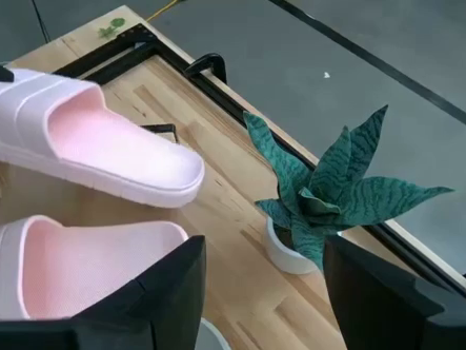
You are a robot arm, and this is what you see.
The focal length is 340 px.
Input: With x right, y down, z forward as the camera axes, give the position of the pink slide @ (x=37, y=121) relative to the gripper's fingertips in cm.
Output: -17.2, -7.4, 16.5
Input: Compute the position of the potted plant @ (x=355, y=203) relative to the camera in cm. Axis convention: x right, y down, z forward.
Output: 12.2, 1.4, 35.2
